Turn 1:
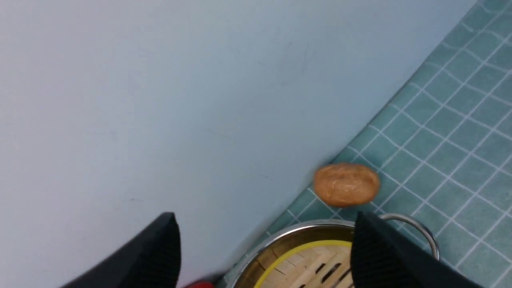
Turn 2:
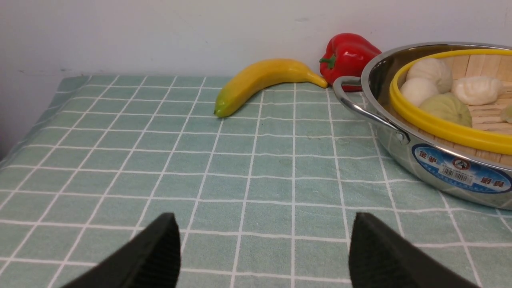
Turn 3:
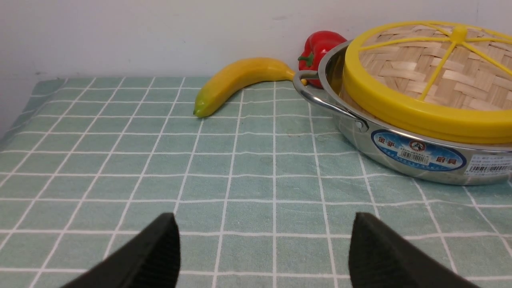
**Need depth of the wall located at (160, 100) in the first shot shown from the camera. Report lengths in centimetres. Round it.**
It's about 28 centimetres away.

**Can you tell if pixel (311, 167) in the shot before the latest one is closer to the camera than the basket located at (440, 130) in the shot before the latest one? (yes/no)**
no

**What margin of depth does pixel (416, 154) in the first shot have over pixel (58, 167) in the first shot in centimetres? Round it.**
I'd say 22 centimetres.

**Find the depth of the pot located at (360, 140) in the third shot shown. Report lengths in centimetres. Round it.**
It's 37 centimetres away.

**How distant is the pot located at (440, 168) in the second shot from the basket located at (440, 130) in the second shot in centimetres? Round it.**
approx 3 centimetres

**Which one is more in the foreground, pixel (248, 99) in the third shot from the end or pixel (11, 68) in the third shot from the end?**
Closer: pixel (11, 68) in the third shot from the end

